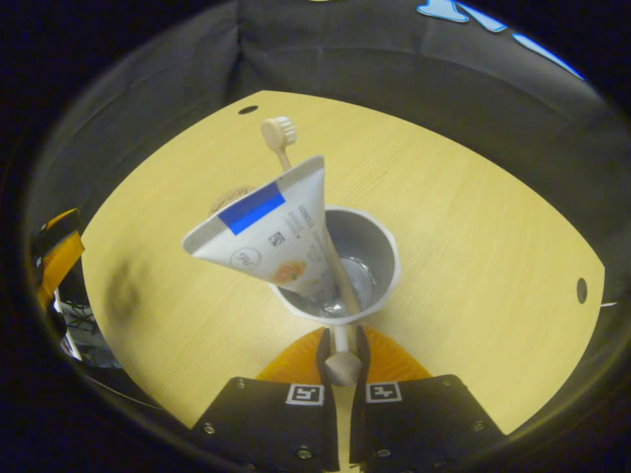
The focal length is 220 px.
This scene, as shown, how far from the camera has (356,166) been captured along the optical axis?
30.7 centimetres

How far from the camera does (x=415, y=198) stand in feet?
0.872

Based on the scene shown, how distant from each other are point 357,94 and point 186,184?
466 millimetres

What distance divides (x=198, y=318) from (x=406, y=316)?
0.815ft

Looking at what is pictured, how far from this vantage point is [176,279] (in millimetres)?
249

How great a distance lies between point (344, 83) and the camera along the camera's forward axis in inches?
16.36

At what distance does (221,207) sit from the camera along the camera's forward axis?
0.979 feet

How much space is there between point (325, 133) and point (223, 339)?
0.413m

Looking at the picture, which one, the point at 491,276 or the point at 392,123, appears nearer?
the point at 491,276

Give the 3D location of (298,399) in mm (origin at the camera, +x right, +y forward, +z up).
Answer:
(-9, 55, -67)

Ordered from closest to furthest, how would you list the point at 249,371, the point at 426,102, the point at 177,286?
1. the point at 249,371
2. the point at 177,286
3. the point at 426,102

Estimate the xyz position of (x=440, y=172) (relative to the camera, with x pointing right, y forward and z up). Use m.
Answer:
(0.200, 0.288, 0.122)

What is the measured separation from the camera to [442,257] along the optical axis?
8.59 inches

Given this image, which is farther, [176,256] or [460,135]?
[460,135]

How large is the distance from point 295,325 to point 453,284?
187mm

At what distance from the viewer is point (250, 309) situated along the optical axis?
0.723 ft

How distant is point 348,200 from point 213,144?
0.359 metres

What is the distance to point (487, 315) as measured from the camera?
0.559 ft

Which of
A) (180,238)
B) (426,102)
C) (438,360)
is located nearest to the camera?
(438,360)

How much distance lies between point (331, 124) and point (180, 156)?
36.7 centimetres

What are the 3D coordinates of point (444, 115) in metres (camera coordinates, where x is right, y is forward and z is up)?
(0.260, 0.316, 0.300)

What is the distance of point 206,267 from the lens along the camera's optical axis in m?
0.253

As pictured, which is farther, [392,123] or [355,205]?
[392,123]
